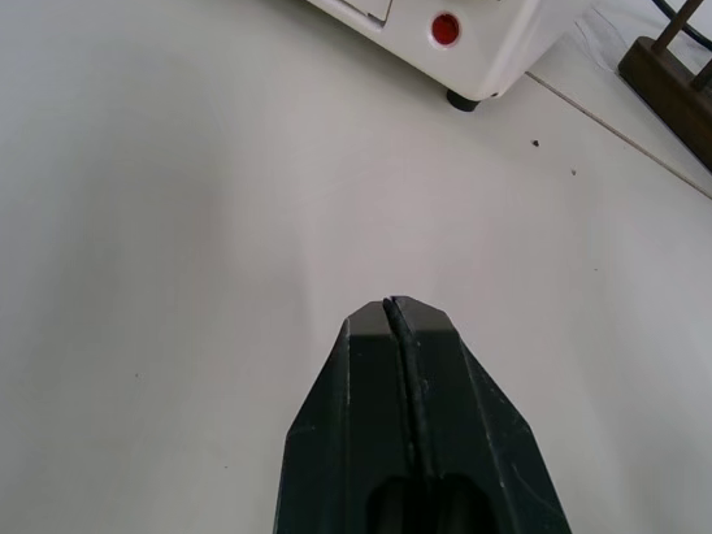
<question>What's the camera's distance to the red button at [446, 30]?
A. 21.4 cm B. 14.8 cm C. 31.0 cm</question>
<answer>A</answer>
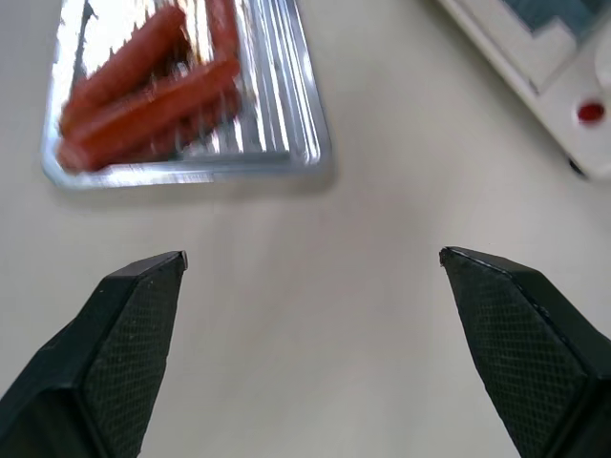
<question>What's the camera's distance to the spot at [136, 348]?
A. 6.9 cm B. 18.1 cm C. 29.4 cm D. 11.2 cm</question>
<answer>A</answer>
